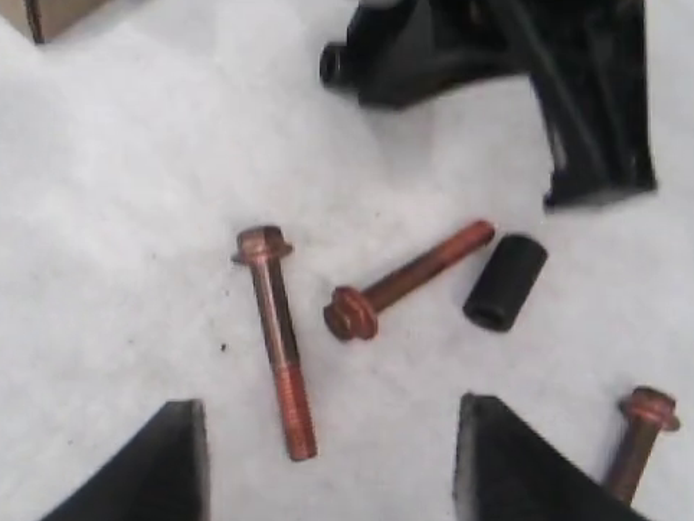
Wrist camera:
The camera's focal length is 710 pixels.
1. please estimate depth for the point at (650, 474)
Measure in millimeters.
248 millimeters
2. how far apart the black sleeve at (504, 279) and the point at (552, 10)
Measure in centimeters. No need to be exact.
9 centimeters
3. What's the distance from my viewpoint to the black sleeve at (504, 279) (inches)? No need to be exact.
9 inches
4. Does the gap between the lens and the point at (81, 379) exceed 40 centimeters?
No
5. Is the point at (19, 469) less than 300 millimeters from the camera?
Yes
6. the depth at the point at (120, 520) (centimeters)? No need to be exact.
8 centimeters
